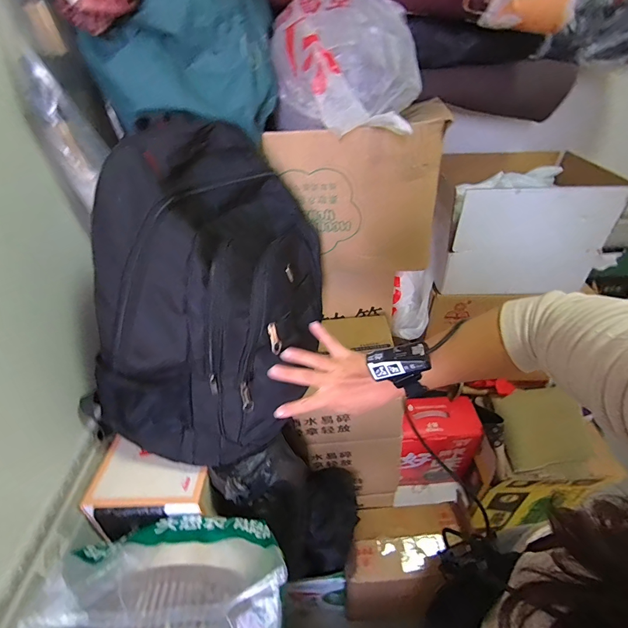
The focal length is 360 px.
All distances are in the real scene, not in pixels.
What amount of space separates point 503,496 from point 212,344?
101.9 cm

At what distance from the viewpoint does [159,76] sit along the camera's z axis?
48.6 cm

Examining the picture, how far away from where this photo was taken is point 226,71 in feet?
1.632

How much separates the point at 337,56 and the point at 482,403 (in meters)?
0.949

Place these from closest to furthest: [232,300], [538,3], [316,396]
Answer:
[232,300] < [316,396] < [538,3]

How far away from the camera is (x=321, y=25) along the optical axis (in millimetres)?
517

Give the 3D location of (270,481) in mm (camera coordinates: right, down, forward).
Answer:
(-73, 280, 601)

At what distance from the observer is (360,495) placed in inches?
38.12

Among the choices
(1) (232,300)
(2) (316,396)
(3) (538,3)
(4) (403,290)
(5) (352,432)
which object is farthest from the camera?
(4) (403,290)

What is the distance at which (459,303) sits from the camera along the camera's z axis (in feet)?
2.986

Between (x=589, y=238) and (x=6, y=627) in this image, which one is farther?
(x=589, y=238)

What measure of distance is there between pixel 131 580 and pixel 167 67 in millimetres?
687

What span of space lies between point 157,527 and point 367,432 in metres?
0.426

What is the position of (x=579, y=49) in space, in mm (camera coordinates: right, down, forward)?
(522, -521, 706)

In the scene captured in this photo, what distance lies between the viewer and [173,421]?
52.7cm

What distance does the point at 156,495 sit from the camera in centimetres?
55.2

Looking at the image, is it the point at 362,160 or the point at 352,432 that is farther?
the point at 352,432

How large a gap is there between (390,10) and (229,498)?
778 mm

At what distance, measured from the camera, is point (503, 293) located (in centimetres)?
87.4

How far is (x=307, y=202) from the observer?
2.158 ft

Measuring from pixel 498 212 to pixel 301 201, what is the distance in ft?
1.420

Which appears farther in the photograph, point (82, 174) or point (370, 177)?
point (370, 177)

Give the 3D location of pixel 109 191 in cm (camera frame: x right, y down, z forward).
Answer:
(-22.2, -13.3, 38.9)
